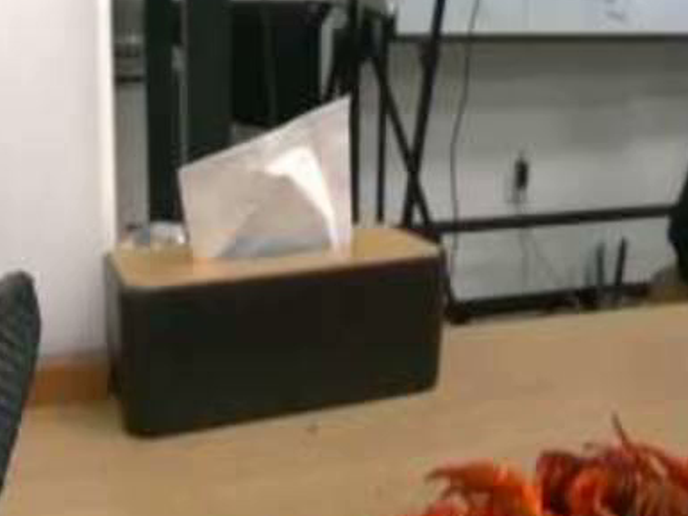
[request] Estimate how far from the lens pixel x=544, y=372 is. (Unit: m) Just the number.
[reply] 0.680
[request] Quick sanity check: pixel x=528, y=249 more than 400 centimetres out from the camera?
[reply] no
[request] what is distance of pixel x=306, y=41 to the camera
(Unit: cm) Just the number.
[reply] 243.9
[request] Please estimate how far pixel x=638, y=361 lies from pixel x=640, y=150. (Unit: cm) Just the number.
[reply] 252.2
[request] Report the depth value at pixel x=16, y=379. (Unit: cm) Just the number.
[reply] 11.4
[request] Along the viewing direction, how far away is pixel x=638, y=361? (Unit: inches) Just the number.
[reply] 28.1
